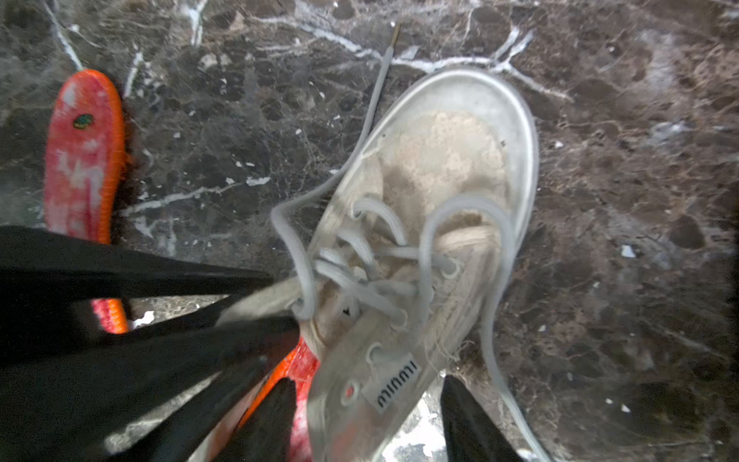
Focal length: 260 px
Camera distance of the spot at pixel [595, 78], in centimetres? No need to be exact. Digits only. 16
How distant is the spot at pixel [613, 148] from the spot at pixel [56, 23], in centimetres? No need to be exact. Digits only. 45
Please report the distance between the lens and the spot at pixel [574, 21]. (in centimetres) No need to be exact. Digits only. 17
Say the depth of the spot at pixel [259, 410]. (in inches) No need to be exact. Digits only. 3
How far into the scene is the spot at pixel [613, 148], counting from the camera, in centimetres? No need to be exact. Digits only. 16
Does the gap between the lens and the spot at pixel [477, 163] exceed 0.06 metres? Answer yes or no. yes
